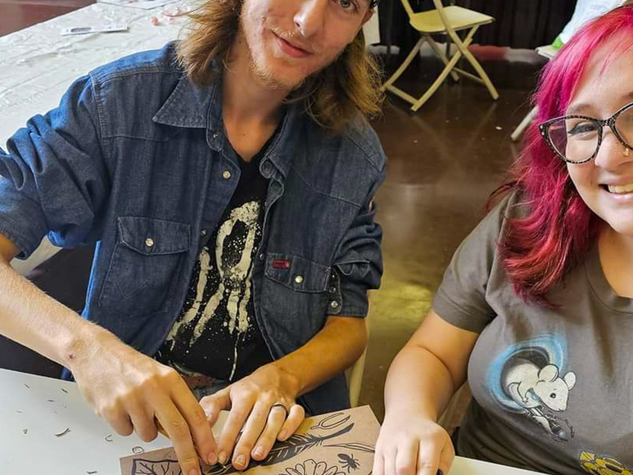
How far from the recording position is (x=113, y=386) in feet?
2.97

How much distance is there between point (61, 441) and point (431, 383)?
564mm

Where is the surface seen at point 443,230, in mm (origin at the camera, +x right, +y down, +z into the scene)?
(640, -35, 3326)

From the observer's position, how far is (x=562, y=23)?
16.6 ft

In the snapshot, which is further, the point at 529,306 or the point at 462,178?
the point at 462,178

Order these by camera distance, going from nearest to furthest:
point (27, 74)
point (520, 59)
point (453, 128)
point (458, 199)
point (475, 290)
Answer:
point (475, 290) → point (27, 74) → point (458, 199) → point (453, 128) → point (520, 59)

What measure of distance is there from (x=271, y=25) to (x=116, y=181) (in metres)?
0.40

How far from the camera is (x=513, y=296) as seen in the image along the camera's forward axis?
1088mm

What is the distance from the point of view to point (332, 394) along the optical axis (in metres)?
1.36

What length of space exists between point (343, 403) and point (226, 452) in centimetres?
51

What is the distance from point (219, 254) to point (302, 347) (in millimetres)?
250

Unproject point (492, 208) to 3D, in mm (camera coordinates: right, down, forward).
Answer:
(326, -54, 1215)

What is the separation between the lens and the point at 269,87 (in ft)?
4.09

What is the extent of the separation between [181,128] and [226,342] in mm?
426

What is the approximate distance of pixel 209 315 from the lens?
1.33 meters

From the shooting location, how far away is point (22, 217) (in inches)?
45.4

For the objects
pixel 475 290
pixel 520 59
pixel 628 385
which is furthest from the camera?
pixel 520 59

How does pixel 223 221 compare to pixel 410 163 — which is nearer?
pixel 223 221

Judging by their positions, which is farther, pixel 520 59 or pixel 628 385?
pixel 520 59

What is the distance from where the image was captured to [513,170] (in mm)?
1192

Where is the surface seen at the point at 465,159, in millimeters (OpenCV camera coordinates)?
(918, -482, 4056)

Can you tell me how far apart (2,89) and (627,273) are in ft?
6.09

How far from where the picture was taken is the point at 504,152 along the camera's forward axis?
412 cm
